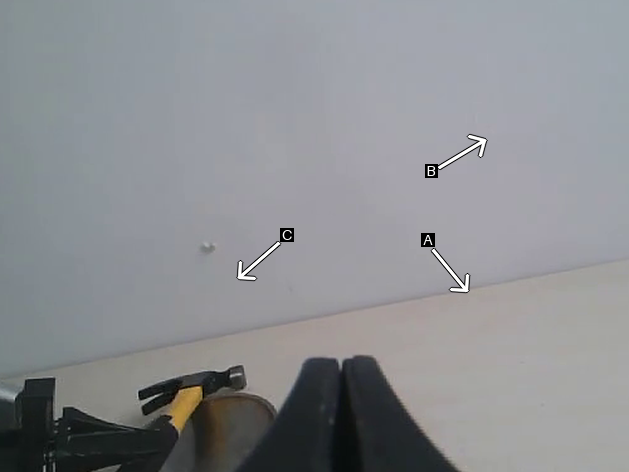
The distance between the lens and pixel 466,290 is 697 mm.
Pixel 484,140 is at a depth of 620 mm.
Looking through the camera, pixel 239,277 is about 781 mm away.
